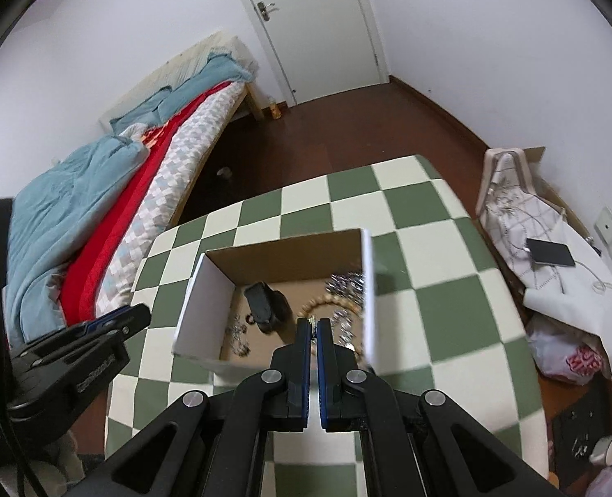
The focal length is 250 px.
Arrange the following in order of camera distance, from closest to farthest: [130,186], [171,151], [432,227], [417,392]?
[417,392], [432,227], [130,186], [171,151]

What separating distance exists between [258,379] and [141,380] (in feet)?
1.081

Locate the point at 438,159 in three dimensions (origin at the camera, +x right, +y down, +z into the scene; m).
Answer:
(0.611, -0.419, 1.010)

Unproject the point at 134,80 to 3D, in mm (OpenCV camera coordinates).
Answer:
(-1561, -1550, 1512)

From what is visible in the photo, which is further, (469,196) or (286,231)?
(469,196)

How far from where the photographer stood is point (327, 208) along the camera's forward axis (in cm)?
35.2

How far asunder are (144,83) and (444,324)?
2.584 meters

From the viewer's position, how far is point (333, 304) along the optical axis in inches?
10.07

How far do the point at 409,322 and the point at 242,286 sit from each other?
0.201m

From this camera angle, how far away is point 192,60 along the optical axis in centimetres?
148.4

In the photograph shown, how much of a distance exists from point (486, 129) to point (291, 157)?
1043mm

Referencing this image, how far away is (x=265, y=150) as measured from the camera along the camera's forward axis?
1.555 m

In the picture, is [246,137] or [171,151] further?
[246,137]

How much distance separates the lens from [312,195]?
382mm

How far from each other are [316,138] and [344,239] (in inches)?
54.63

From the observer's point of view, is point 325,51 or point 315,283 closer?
point 315,283

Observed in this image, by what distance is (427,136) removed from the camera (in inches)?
45.06

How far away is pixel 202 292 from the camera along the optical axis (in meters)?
0.254

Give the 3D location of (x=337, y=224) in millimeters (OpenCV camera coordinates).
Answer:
(41, -31, 328)

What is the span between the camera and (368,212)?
0.323 meters

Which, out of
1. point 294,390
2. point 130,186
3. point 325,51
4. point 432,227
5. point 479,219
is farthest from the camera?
point 325,51

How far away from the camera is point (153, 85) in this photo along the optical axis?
156.7cm

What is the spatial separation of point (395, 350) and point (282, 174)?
120.7 cm
